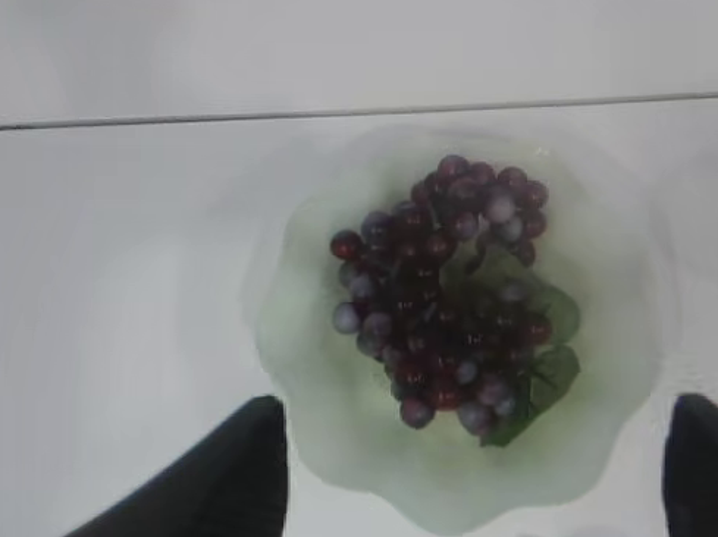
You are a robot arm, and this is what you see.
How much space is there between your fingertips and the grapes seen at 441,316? The gap is 27.1 centimetres.
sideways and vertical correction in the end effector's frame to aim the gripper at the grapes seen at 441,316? Go 1.6 centimetres left and 9.9 centimetres down.
